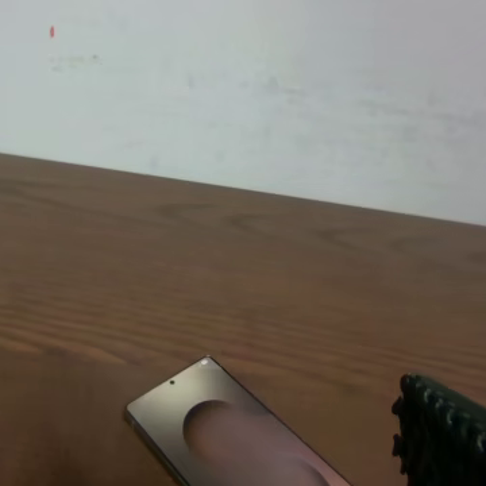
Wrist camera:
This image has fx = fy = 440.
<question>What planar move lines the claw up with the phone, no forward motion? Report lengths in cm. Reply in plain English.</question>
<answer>To center the phone on the tool axis, the gripper moves 1.8 cm right and 15.1 cm down.</answer>
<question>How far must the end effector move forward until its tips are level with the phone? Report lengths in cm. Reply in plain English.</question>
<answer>The remaining forward travel before the fingers are even with the phone is 11.5 cm.</answer>
